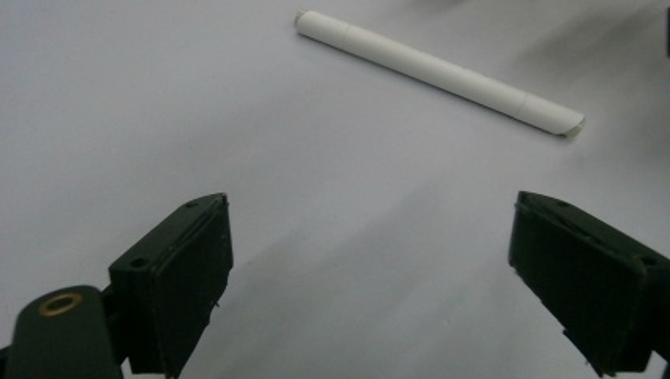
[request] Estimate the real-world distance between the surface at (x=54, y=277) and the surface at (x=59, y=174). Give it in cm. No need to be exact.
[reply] ~4 cm
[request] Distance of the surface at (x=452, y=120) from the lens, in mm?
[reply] ~162 mm
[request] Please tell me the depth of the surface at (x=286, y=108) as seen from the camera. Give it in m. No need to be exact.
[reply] ~0.16 m
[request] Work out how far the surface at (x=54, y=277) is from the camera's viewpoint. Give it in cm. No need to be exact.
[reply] ~12 cm
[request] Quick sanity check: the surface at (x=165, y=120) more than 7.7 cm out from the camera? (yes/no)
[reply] yes
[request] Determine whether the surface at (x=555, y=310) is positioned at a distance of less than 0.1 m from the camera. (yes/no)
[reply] yes
